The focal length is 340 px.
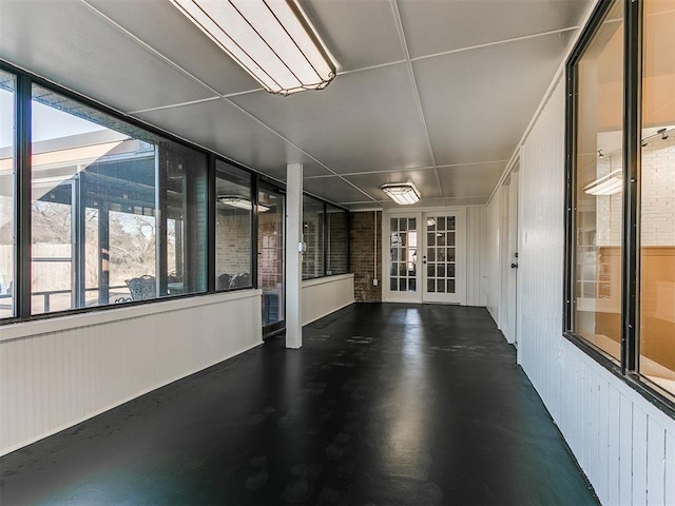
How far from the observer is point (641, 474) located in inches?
51.9

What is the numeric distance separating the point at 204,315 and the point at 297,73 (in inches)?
106

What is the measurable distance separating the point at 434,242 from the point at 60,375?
25.0ft

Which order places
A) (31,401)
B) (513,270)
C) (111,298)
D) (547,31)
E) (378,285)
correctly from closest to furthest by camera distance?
(547,31), (31,401), (111,298), (513,270), (378,285)

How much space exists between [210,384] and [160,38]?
2771mm

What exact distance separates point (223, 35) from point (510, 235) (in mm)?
4159

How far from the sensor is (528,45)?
1969mm

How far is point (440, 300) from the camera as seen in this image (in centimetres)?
847

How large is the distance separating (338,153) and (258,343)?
8.90 ft

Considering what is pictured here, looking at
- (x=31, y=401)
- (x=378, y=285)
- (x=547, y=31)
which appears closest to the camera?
(x=547, y=31)

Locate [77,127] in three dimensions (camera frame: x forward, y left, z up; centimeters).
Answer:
(261, 197, 96)

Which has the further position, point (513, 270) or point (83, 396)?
point (513, 270)

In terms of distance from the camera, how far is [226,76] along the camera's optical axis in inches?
89.7

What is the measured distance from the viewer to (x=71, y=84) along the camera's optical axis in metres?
2.38

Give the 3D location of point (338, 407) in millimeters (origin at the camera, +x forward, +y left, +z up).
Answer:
(2717, -4, -1219)

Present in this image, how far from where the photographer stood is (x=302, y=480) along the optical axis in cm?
184

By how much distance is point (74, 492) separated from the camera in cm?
175

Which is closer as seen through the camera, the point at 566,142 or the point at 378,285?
the point at 566,142

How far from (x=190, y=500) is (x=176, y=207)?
267 centimetres

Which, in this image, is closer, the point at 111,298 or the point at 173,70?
the point at 173,70

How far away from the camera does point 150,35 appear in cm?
186

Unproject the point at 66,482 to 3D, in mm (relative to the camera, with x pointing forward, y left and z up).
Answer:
(1825, 1434, -1216)

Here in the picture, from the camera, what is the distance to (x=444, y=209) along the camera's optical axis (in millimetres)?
8398
